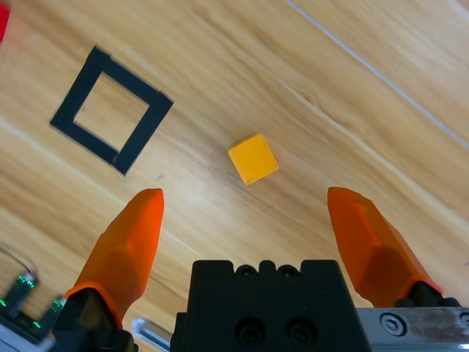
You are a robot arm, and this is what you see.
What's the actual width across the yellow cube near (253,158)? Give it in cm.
3.9 centimetres.
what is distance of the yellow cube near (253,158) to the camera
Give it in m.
0.287 metres.
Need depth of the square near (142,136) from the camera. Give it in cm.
32.3 centimetres.
